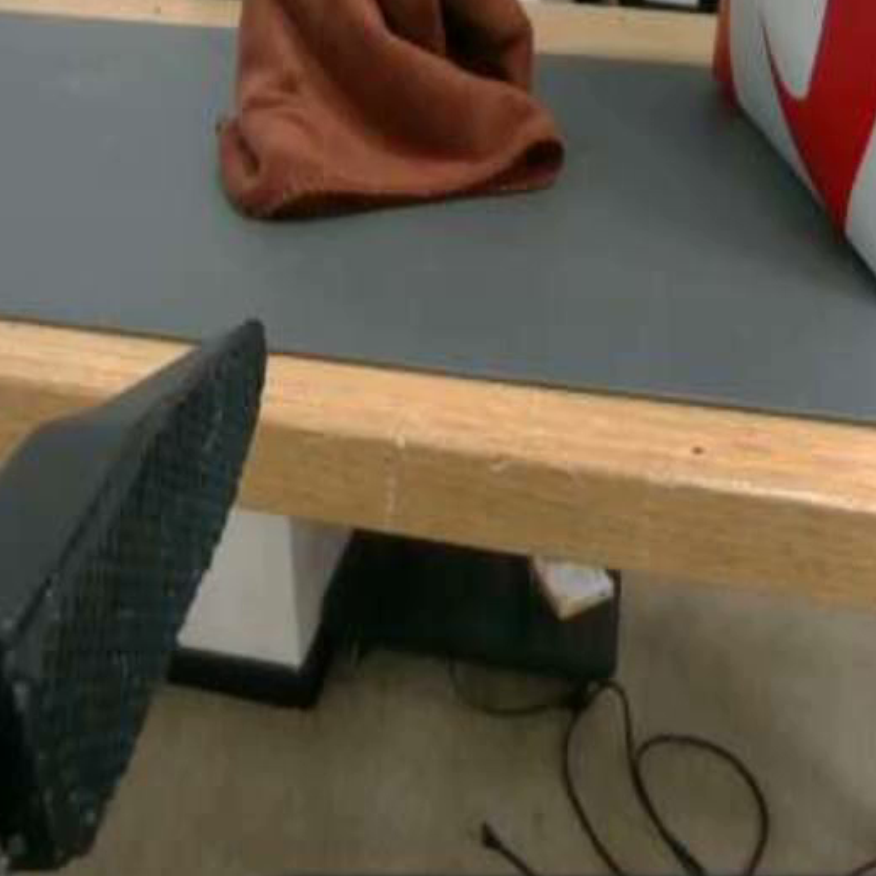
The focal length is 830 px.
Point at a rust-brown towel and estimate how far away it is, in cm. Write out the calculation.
Location: (383, 88)
Edge pixels: (238, 59), (529, 25)
Apparent size = sqrt((529 - 238)**2 + (59 - 25)**2) = 293 px
Actual size ~ 12.5 cm
Distance = focal length * actual size / apparent size = 830 * 12.5 / 293 = 35.4 cm
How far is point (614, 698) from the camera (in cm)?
120.7
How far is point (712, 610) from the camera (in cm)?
135.0
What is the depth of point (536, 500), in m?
0.205
